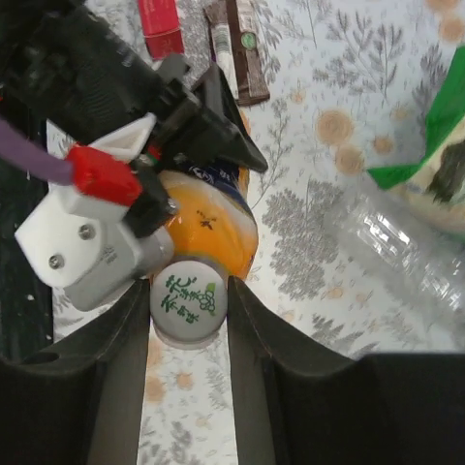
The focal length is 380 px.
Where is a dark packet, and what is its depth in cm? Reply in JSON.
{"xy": [232, 19], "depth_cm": 41.7}
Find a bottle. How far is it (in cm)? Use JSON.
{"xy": [213, 228], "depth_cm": 16.0}
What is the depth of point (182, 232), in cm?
15.7
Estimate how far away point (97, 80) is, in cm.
17.1
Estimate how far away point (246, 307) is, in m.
0.11
